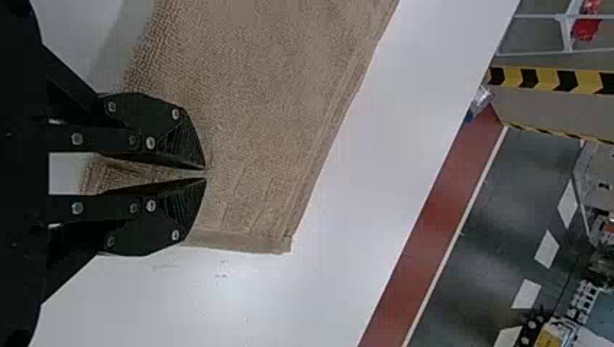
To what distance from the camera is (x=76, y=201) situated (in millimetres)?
115

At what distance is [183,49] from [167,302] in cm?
18.2

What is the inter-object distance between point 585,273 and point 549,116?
12.175m

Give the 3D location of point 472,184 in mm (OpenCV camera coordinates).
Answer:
(1378, 104, 2677)

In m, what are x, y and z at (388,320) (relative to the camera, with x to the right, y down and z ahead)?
(0.597, 1.151, 2.425)

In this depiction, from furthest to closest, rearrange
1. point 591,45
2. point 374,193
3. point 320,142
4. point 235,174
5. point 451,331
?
point 451,331 → point 591,45 → point 374,193 → point 320,142 → point 235,174

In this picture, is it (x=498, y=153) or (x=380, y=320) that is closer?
(x=380, y=320)

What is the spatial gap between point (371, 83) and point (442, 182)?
219.2 cm

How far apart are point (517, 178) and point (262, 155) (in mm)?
3954

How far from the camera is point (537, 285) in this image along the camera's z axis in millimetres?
6300

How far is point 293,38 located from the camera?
9.10 inches

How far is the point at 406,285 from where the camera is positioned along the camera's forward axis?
7.984ft

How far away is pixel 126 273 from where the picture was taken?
0.689 feet

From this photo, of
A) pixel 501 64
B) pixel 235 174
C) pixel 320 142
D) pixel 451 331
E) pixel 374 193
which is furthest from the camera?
pixel 451 331

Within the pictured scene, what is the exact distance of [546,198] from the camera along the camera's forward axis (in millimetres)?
4658

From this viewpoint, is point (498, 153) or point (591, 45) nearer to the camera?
point (591, 45)

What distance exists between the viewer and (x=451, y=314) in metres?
3.357

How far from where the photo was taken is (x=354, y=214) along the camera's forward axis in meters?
0.355

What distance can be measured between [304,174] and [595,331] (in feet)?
46.309

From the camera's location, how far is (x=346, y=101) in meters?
0.281

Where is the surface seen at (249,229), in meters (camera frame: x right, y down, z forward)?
(-0.050, 0.046, 0.254)
